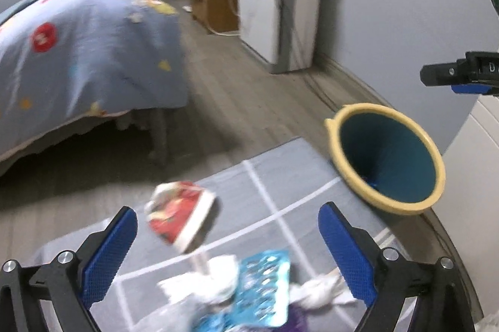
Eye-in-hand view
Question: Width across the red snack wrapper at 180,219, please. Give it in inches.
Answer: 3.2 in

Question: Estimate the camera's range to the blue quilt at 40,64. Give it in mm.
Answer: 411 mm

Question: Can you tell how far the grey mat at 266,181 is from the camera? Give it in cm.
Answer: 35.9 cm

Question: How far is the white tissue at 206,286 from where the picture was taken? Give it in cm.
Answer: 24.2 cm

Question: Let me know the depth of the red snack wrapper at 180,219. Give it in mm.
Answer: 299 mm

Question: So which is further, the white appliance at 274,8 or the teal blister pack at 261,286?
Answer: The white appliance

